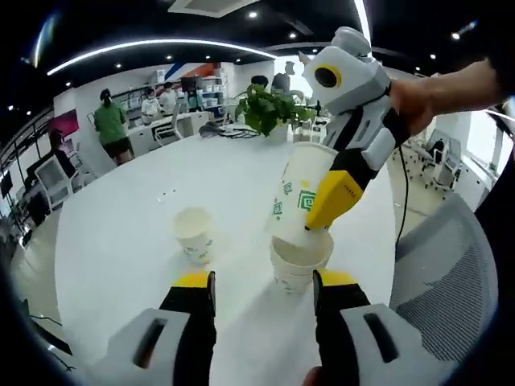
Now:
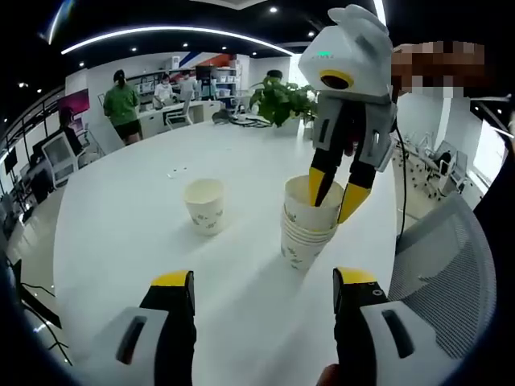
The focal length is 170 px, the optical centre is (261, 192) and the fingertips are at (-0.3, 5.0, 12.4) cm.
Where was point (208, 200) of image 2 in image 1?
[195, 234]
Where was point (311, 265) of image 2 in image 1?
[305, 289]
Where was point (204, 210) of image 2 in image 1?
[193, 242]
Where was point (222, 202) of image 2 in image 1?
[210, 232]
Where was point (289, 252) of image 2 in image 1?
[282, 282]
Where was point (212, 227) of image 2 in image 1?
[203, 257]
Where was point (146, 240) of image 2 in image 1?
[141, 272]
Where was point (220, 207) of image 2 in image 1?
[208, 237]
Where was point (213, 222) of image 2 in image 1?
[204, 252]
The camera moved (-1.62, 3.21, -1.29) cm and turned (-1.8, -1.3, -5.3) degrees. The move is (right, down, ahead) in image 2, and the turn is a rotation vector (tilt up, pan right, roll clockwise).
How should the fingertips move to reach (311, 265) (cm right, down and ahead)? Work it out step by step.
In image 1: (305, 289)
Lens distortion: too large to triangulate
Estimated depth ≈ 23.8 cm
Right of the camera ≈ 7.6 cm
Down from the camera ≈ 11.3 cm
Offset = (right, down, depth) - fingertips = (7.6, 11.3, 23.8) - (-0.3, 5.0, 12.4) = (7.9, 6.3, 11.4) cm
Would closing now pinch that exact spot? no
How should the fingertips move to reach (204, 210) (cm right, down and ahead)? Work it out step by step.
In image 1: (193, 242)
Lens distortion: too large to triangulate
Estimated depth ≈ 24.8 cm
Right of the camera ≈ -8.7 cm
Down from the camera ≈ 2.7 cm
Offset = (right, down, depth) - fingertips = (-8.7, 2.7, 24.8) - (-0.3, 5.0, 12.4) = (-8.4, -2.3, 12.4) cm
Would closing now pinch that exact spot? no
